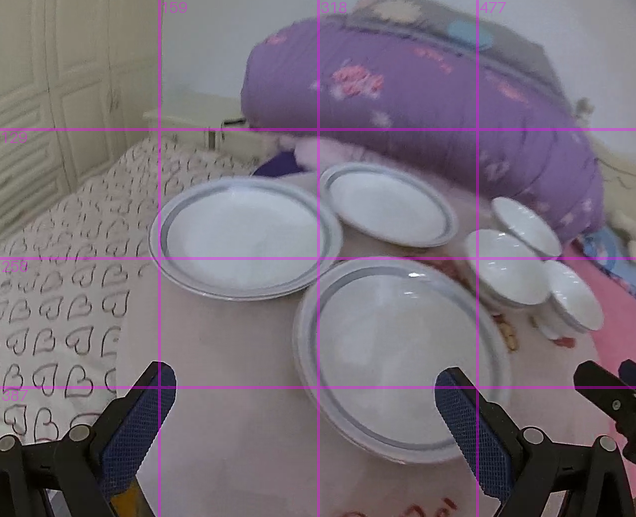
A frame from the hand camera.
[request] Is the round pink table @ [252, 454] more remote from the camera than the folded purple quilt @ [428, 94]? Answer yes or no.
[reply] No.
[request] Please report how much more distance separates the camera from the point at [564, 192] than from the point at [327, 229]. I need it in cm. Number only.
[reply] 9.5
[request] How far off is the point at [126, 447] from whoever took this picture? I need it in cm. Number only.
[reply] 6.6
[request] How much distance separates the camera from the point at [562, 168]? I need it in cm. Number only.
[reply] 48.9
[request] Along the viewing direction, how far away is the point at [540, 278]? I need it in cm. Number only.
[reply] 36.8
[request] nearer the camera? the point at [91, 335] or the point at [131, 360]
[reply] point at [131, 360]
